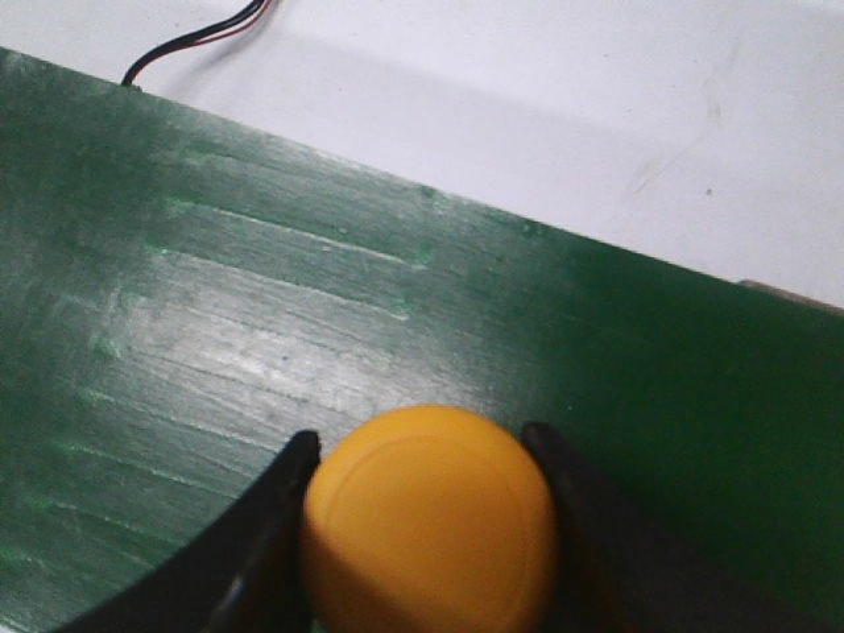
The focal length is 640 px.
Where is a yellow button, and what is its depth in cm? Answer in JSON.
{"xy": [429, 530], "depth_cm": 8.7}
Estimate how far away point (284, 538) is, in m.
0.083
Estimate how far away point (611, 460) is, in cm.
15.8
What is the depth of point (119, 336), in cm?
17.5
